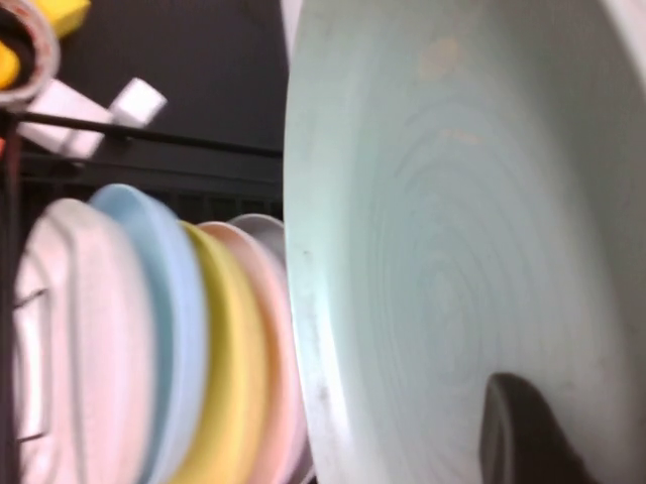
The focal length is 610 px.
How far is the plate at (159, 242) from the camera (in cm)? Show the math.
Actual span ≈ 15.1 cm
Opposite edges: (136, 189), (184, 456)
Span in pixels = √((184 - 136)² + (456 - 189)²) = 271 px
Depth = focal length · actual span / span in pixels = 610 · 15.1 / 271 = 34.0 cm
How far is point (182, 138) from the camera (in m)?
0.536
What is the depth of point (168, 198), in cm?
50.8
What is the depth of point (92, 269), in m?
0.353
